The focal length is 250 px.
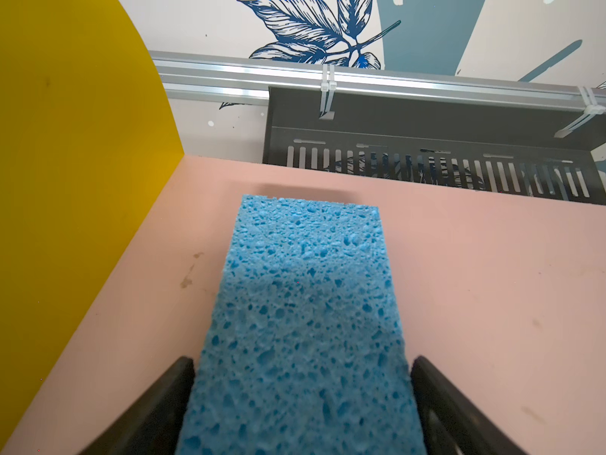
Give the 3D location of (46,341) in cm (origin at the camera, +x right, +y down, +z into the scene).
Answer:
(-9.5, 3.9, 9.4)

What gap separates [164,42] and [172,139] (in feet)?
0.64

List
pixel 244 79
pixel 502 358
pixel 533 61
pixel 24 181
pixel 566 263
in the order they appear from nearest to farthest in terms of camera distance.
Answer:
1. pixel 24 181
2. pixel 502 358
3. pixel 566 263
4. pixel 244 79
5. pixel 533 61

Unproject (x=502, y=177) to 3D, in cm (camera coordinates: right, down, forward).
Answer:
(23.7, -5.6, 30.5)

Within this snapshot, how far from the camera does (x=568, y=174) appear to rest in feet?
1.02

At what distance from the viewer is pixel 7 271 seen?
3.11 inches

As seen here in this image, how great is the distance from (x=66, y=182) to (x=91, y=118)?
0.03 metres

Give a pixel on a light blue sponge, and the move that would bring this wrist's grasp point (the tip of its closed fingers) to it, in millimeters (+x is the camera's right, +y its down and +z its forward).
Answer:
(303,299), offset (1, -22, 7)

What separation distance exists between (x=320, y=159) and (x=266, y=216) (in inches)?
7.26

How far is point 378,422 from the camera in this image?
0.08 m

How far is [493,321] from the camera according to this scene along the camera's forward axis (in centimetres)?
12.4

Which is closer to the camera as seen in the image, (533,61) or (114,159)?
(114,159)

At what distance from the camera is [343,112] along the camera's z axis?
28.0cm

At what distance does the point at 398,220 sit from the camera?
6.26 inches

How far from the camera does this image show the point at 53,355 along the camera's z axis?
0.10 meters

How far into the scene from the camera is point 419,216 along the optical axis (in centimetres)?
16.3

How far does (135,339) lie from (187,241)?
0.158ft

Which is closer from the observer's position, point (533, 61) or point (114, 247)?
point (114, 247)
